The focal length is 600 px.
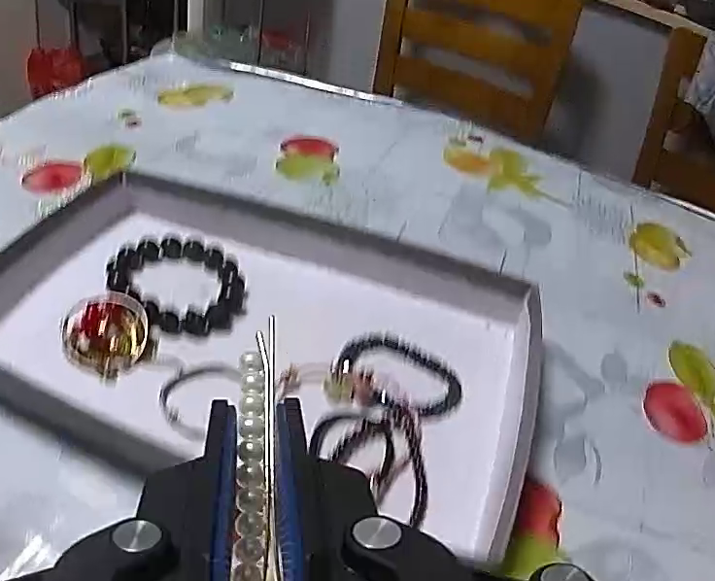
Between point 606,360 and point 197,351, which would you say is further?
point 606,360

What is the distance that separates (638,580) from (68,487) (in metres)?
0.277

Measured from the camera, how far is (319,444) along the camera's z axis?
28.1 centimetres

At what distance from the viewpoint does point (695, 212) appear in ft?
1.897

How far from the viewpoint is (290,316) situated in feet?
1.163

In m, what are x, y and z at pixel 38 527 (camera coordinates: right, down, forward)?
(-0.134, 0.105, 0.218)

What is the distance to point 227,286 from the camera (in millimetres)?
352

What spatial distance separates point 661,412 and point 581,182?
1.006 ft

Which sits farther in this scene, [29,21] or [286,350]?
[29,21]

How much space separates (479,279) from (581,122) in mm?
1088

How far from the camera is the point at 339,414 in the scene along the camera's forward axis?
0.978 feet

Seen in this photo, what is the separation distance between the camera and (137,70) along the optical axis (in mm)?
658

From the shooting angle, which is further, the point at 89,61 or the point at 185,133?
the point at 89,61

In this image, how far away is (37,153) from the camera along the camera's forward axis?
467 mm

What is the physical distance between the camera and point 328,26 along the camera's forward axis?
4.601 feet

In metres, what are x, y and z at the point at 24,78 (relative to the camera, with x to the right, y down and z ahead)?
(-1.449, -0.958, 2.243)

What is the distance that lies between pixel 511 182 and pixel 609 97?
0.861 metres

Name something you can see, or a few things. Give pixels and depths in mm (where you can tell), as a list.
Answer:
- black bead bracelet (177, 286)
- tray (520, 417): 295 mm
- straight pearl hair pin (253, 465): 118 mm
